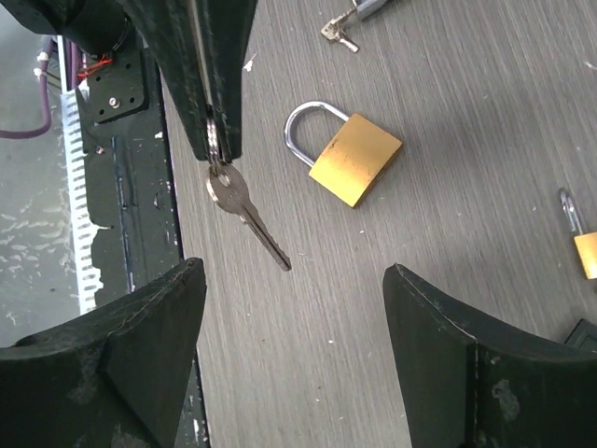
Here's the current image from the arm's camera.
The range from the camera to the steel shackle at (314,105) is 36.1 centimeters.
With respect to the gripper tips, the lateral displacement of the steel shackle at (314,105) is 1.4 centimeters to the right.
The lateral shift required before the jaws line up with the padlock at (361,151) is 5.1 centimeters to the right.
The lateral shift required before the jaws line up with the small key at (226,186) is 2.1 centimeters to the left.
Along the gripper's pointing direction, the padlock at (361,151) lies ahead of the fingertips by 17.4 centimeters.
